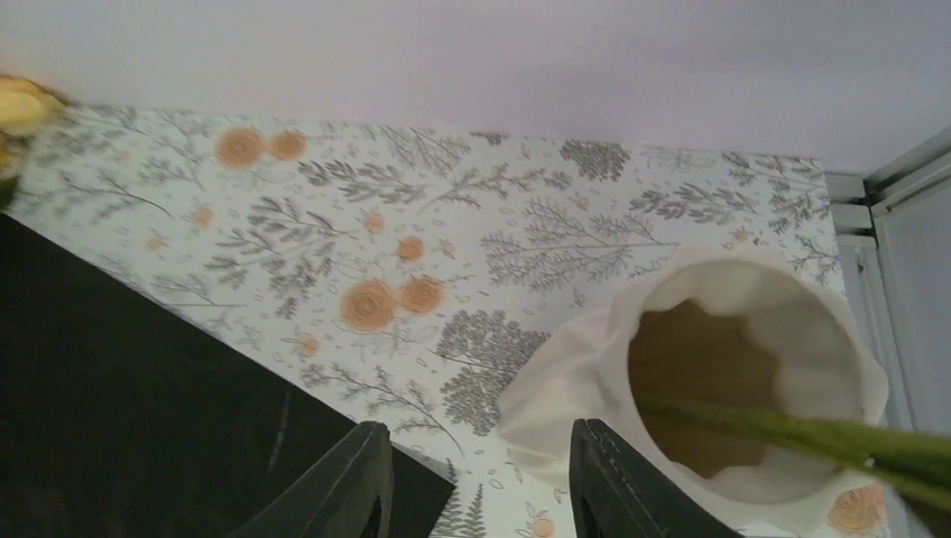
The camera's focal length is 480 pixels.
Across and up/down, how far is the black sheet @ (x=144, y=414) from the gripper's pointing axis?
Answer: 9.5 inches to the left, 6.3 inches down
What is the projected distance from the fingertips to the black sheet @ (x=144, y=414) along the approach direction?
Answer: 7.2 inches
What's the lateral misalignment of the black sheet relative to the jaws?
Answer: 9.5 inches to the left
